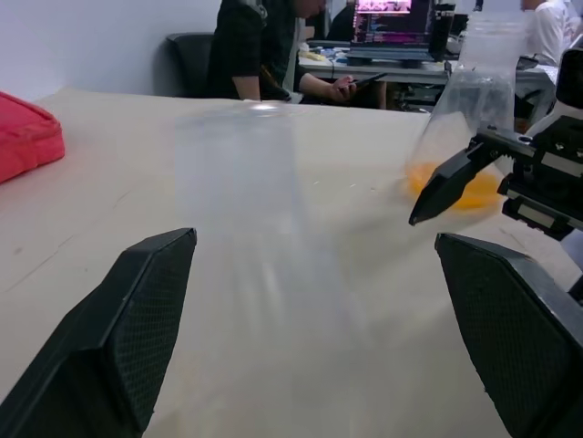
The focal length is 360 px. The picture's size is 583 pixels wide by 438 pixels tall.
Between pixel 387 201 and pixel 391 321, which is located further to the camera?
pixel 387 201

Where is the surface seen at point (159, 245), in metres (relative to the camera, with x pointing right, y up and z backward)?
(-0.030, -0.005, -0.081)

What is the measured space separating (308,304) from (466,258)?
0.511 feet

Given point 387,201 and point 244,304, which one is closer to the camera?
point 244,304

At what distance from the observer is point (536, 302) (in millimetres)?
63

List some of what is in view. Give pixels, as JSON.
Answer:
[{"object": "bottle", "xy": [239, 182]}]

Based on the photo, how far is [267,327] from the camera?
0.21 metres

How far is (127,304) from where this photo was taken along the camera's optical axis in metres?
0.06

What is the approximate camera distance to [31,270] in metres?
0.26

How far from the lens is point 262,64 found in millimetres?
1117

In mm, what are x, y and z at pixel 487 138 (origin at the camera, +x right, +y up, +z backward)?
(118, 50, -213)

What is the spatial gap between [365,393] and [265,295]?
0.09 m

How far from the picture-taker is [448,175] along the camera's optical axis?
211mm

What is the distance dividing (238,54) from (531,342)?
0.97 meters

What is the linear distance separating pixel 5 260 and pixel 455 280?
1.030ft

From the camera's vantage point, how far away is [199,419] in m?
0.16

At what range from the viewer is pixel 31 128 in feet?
1.36

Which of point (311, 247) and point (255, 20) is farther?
point (255, 20)
